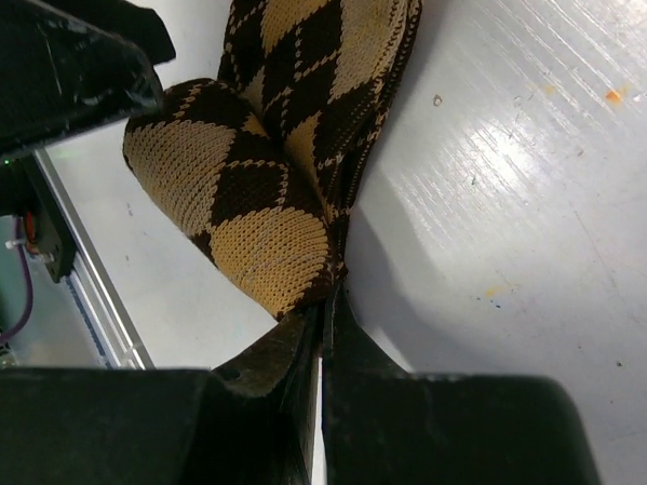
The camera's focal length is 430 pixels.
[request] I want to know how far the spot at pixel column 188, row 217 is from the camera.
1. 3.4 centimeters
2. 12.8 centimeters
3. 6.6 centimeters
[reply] 2
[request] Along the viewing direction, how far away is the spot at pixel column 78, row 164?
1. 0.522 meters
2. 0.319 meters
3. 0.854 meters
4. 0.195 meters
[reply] 2
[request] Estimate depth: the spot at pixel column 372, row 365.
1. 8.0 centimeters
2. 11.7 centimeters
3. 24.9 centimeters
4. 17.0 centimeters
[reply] 1
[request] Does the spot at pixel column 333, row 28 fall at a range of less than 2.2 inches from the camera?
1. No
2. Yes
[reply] 1
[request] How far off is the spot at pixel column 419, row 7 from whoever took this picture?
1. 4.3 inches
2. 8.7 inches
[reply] 1
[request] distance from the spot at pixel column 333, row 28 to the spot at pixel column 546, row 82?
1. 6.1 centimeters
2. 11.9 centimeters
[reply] 1
